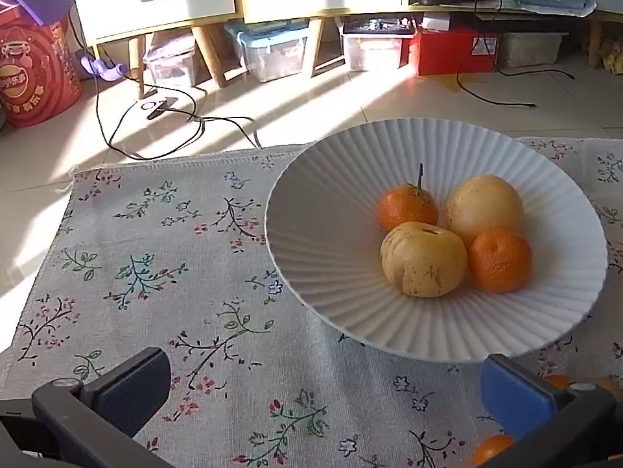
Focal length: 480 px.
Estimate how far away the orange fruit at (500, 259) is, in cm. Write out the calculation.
Physical size ≈ 3.6 cm
Opposite edges: (500, 228), (500, 293)
Size in pixels = 293 − 228 = 65 px
Depth = focal length × physical size ÷ size in pixels = 480 × 3.6 ÷ 65 = 26.6 cm
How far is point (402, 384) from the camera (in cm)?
24.4
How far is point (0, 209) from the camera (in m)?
0.893
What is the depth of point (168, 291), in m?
0.292
